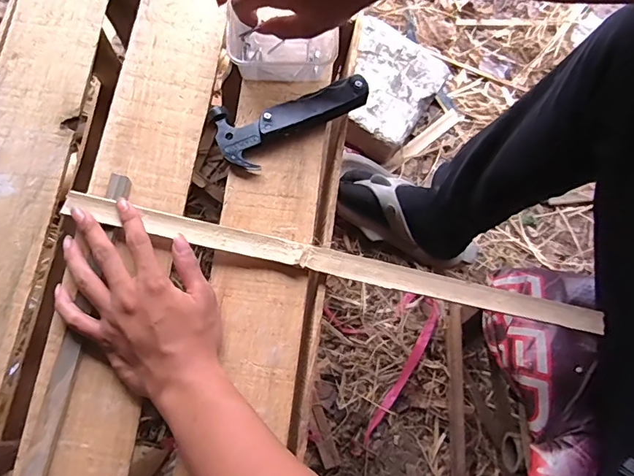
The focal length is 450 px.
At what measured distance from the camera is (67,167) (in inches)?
27.94

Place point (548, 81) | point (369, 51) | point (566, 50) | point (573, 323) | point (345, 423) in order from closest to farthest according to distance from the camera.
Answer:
point (573, 323), point (548, 81), point (345, 423), point (369, 51), point (566, 50)

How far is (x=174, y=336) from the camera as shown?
1.183 ft

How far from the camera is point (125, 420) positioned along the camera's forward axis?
374 mm

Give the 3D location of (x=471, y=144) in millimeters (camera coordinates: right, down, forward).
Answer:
(213, -130, 648)

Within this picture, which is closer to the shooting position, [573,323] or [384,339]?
[573,323]

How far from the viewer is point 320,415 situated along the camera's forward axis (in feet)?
2.286

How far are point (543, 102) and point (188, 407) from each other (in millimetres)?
473

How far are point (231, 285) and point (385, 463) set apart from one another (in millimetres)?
462

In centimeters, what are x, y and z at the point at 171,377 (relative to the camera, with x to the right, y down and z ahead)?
(-11.5, 10.9, 35.0)

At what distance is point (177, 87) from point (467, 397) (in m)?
0.617

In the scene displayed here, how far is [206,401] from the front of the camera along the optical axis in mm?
330

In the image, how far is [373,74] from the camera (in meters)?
0.798

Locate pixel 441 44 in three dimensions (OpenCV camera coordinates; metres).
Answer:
(0.253, -0.394, 0.950)

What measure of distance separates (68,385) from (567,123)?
20.56 inches

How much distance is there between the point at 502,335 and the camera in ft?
1.886

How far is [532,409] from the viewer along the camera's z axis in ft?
1.718

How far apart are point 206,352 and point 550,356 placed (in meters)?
0.391

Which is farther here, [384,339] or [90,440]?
[384,339]

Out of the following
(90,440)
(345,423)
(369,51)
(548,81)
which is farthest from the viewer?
(369,51)

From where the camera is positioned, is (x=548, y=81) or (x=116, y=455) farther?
(x=548, y=81)

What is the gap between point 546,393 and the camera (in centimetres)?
52.0

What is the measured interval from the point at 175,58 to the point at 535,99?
40.5 centimetres
